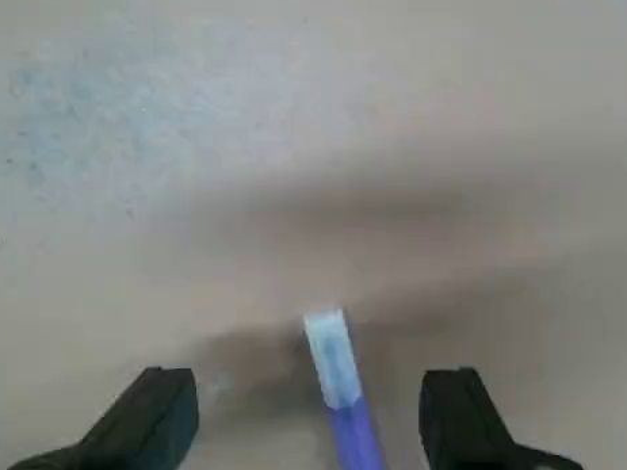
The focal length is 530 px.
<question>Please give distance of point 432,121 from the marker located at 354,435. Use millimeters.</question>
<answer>approximately 127 mm</answer>
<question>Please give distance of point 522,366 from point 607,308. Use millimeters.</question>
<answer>approximately 41 mm</answer>
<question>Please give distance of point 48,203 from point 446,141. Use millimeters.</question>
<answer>approximately 152 mm</answer>
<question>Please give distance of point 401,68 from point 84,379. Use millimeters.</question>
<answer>approximately 172 mm</answer>
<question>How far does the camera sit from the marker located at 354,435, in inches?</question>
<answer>approximately 8.3 in</answer>
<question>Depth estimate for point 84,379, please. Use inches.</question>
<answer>approximately 8.4 in</answer>
